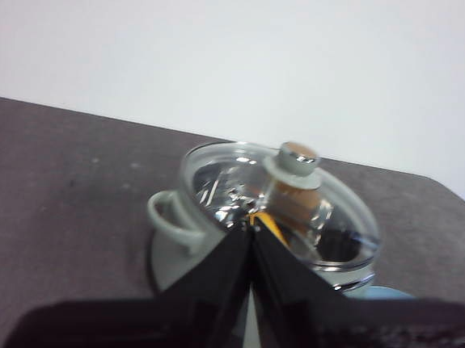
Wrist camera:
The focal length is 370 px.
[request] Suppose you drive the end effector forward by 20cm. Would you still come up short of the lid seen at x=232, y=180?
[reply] yes
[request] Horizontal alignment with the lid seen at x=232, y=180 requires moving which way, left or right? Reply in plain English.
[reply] Relative to the end effector, the lid seen at x=232, y=180 falls on the left.
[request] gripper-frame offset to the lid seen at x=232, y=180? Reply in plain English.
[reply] Measured from the fingertips in the gripper frame, the lid seen at x=232, y=180 lies 2.4cm to the left, 13.4cm down and 33.6cm forward.
